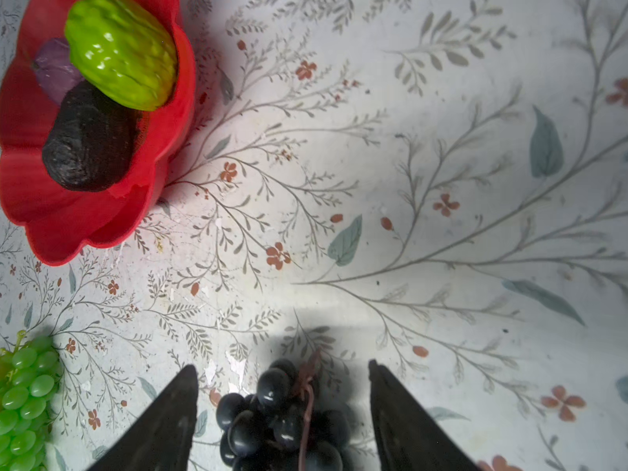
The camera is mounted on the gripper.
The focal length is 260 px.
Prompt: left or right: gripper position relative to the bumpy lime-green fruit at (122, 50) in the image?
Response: Right

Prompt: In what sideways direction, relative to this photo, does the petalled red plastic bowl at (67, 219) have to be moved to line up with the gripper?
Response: Right

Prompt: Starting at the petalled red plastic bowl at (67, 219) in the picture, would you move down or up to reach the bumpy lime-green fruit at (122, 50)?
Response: Up

